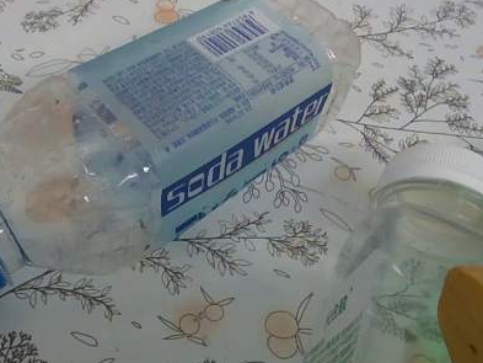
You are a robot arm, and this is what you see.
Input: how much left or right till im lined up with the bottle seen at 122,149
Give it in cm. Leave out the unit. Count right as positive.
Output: -2.3
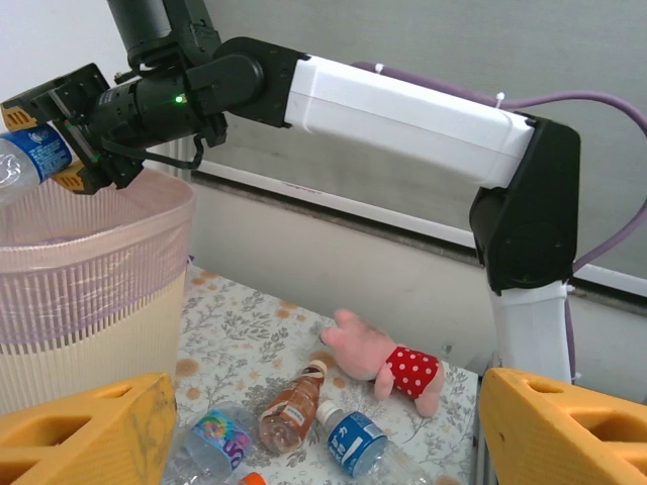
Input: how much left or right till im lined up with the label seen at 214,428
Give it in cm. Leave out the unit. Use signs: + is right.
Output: -12.6
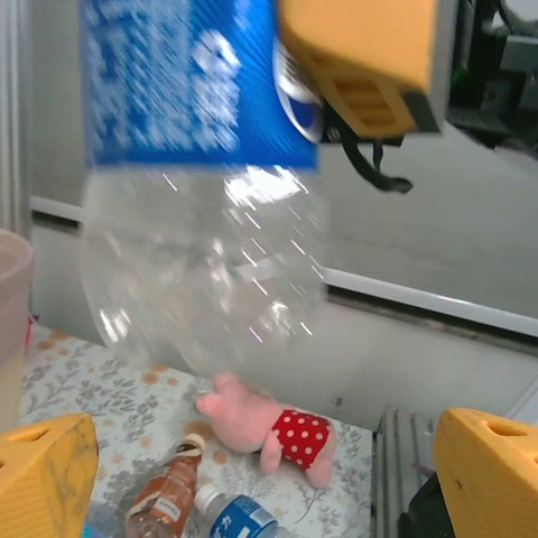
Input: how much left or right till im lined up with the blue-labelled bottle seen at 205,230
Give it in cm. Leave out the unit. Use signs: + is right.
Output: -1.3
